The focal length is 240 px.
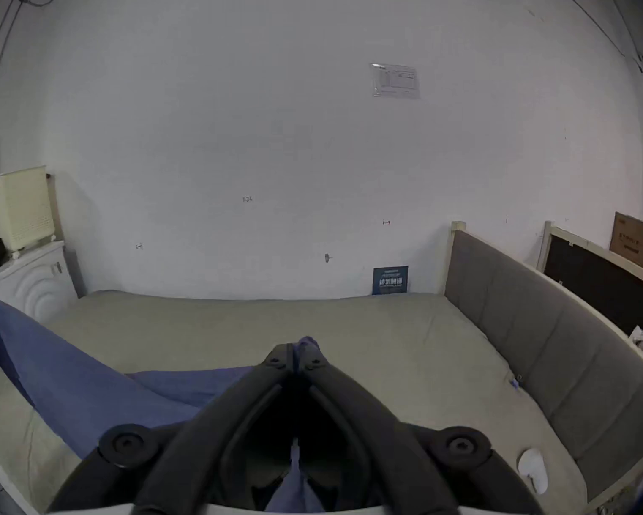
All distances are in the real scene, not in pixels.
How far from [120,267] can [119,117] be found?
84.8cm

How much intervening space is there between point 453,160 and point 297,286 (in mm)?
944

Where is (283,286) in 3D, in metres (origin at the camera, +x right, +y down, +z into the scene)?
(-0.180, 0.137, 1.129)

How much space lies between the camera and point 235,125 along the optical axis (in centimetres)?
86.9

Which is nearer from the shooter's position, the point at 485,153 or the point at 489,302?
the point at 489,302

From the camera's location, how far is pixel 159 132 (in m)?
0.849

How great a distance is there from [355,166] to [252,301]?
768 mm

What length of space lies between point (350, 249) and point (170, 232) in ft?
2.860

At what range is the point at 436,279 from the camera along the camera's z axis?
1.151 metres

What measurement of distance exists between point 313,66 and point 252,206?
2.201ft

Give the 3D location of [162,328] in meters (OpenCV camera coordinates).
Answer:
(-0.651, 0.309, 0.829)

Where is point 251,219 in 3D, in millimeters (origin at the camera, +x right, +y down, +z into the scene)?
(-308, -165, 1015)

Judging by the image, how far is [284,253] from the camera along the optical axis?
3.529 feet

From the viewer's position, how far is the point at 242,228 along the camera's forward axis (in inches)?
40.41

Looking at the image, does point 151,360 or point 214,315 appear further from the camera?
point 214,315

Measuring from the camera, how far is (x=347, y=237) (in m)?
1.061

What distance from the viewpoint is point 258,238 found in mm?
1045

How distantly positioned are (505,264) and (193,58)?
1.516 m

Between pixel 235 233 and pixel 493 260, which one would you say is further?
pixel 235 233

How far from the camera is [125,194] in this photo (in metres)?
0.934

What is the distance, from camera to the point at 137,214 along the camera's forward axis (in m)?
0.975
